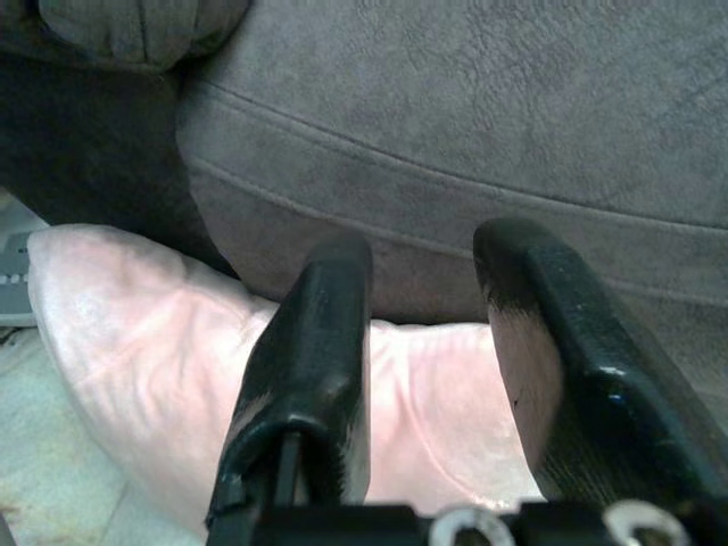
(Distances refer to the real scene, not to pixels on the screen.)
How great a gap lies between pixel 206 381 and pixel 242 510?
233mm

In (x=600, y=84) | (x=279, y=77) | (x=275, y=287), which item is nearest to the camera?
(x=600, y=84)

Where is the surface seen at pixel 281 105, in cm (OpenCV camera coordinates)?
(-4.0, -7.5, 22.2)

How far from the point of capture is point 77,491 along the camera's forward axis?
0.537m

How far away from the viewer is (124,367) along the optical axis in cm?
29.0

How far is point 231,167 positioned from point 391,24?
0.106 meters

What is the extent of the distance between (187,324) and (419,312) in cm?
14.9

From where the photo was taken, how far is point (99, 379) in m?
0.295

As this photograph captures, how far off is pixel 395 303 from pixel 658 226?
0.143m

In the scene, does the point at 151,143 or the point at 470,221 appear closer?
the point at 470,221

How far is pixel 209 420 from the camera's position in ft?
0.905

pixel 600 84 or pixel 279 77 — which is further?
pixel 279 77

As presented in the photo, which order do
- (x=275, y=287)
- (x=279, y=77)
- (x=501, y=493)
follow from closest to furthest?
(x=279, y=77), (x=501, y=493), (x=275, y=287)

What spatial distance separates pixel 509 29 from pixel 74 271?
11.88 inches

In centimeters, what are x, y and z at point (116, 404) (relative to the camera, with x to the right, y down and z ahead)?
(-16.0, 9.3, 29.3)

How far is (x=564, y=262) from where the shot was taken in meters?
0.072

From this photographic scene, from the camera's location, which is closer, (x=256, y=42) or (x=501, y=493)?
(x=256, y=42)

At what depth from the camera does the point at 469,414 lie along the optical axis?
0.247m

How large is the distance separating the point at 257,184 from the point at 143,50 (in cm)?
7.7

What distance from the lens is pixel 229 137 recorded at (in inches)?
9.14

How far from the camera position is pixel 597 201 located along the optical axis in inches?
7.98

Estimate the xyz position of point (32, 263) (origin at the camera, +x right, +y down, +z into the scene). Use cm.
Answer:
(-23.1, 0.2, 31.6)

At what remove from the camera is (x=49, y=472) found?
1.809ft
